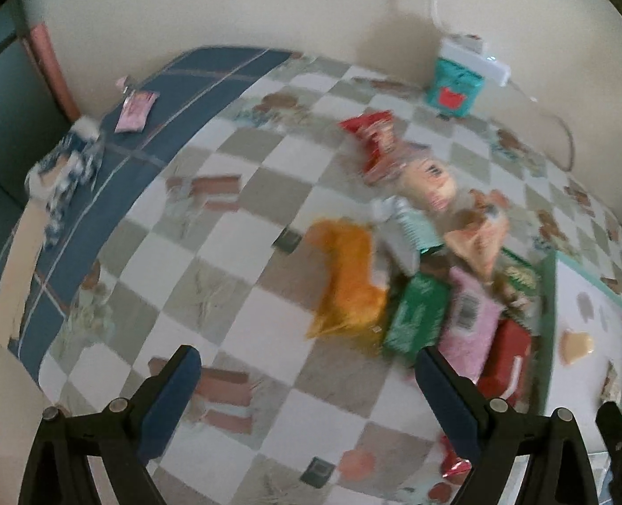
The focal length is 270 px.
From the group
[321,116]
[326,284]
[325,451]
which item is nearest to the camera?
[325,451]

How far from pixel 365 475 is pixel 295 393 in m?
0.092

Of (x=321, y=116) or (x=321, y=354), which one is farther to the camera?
(x=321, y=116)

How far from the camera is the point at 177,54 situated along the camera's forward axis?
1.701ft

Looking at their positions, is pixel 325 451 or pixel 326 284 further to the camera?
pixel 326 284

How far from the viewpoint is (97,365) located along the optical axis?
0.184 metres

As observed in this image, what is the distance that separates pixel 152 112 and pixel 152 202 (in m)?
0.216

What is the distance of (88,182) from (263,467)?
395mm

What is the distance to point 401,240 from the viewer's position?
0.684ft

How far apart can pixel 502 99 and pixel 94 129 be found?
681 millimetres

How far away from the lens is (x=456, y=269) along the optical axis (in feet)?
0.716

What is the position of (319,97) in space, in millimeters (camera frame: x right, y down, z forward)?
(14, -232, 361)

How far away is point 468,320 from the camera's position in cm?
18.4

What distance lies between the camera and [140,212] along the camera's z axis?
261 mm

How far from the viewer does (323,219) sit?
0.262m

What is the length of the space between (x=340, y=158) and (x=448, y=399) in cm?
27.7

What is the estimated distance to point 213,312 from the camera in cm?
21.6

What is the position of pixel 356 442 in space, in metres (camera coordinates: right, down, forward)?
(0.037, 0.147, 0.173)

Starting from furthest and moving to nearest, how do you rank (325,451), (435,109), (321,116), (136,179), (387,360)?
(435,109)
(321,116)
(136,179)
(387,360)
(325,451)

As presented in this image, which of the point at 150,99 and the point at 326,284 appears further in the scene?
the point at 150,99

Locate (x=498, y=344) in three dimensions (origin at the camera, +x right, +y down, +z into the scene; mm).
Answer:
(165, 77, 187)

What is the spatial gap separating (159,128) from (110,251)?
20.6cm

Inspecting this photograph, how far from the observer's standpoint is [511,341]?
0.605 ft
